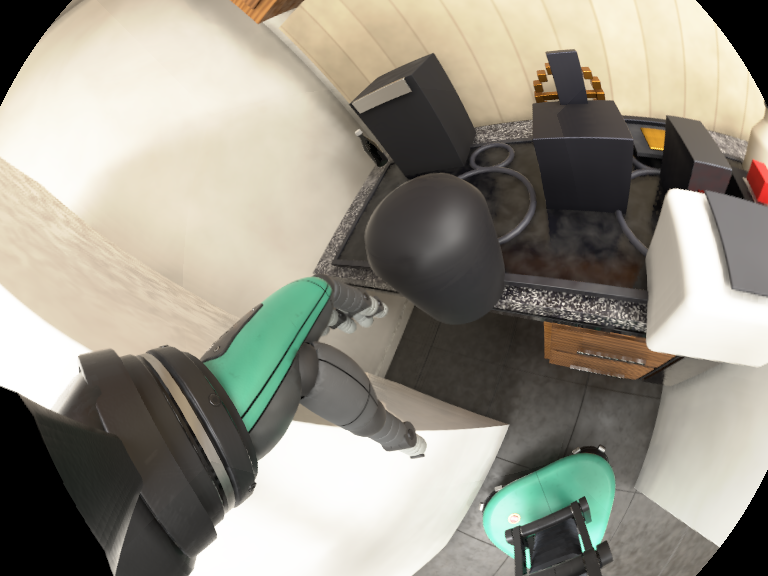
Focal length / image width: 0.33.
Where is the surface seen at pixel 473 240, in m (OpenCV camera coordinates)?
(0.114, -0.060, 0.308)

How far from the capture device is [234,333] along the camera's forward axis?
84 mm

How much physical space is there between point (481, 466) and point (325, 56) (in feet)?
5.26

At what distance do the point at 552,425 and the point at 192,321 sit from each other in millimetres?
1340

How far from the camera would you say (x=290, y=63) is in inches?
31.55

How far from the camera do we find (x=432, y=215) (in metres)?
0.31

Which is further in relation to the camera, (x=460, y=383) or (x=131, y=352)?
(x=460, y=383)

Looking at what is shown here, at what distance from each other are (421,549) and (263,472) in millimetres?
793

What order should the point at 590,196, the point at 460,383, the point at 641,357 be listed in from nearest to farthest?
the point at 590,196
the point at 641,357
the point at 460,383

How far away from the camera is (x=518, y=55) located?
0.43 m

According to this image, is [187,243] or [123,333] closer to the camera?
[123,333]

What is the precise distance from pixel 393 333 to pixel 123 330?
1501 millimetres

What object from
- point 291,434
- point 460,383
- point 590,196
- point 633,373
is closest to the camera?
point 291,434

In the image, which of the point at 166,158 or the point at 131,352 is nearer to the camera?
the point at 131,352

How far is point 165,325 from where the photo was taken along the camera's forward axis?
18.7cm

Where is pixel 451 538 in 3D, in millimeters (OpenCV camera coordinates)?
(340, 1262, 814)

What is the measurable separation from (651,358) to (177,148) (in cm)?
172.6

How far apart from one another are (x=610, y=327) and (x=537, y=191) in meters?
0.33

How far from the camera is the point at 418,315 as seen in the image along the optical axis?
162.6 centimetres

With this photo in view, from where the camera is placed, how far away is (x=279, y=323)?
9.2 cm

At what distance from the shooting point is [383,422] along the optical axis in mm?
115

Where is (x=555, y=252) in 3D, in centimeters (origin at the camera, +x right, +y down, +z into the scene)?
(31.7, -6.6, 39.6)

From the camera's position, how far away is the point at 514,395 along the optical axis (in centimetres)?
106.5
